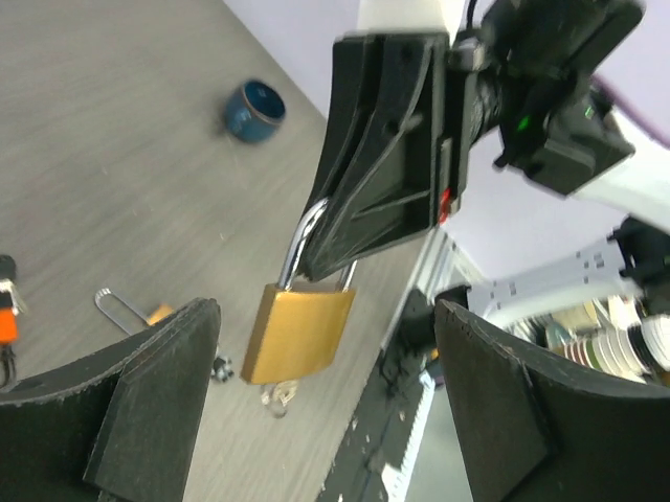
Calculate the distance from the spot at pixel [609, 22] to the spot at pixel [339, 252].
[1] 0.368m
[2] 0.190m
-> [2] 0.190m
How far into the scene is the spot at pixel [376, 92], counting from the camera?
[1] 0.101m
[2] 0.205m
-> [2] 0.205m
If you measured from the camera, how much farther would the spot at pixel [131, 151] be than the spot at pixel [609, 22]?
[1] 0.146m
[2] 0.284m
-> [2] 0.284m
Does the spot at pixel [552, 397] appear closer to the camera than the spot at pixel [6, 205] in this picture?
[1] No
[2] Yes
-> [2] Yes
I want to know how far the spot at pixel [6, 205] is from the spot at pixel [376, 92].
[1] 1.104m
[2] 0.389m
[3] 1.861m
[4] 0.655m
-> [2] 0.389m
